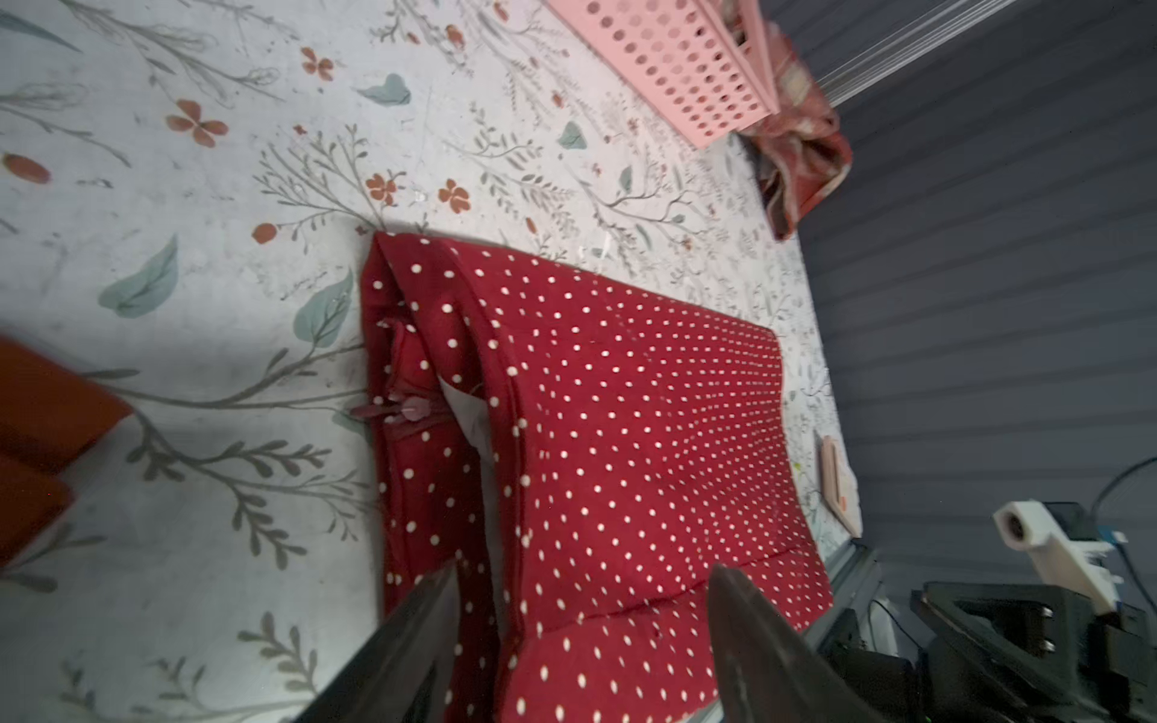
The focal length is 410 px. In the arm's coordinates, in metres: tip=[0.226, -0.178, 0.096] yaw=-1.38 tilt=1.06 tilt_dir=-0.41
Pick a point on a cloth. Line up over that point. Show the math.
Cloth: pixel (628, 387)
Where the gripper would land: (577, 590)
Offset right in the picture: about 0.111 m
Offset up in the picture: about 0.081 m
Picture right, in the arm's axes = (cos(yaw), sin(yaw)) = (cos(-1.38), sin(-1.38)) = (0.190, -0.982)
Picture up, in the arm's axes = (-sin(yaw), cos(yaw)) = (0.982, 0.190)
Move = offset right * picture right + offset up * picture up = 0.111 * (0.190, -0.982) + 0.081 * (0.982, 0.190) = (0.101, -0.094) m
Goal = tip + move = (0.226, -0.178) + (0.101, -0.094) = (0.327, -0.272) m
Distance to move = sqrt(0.101^2 + (-0.094)^2) = 0.138 m
Lined up before moving (within 0.02 m)? 0.138 >= 0.02, so no
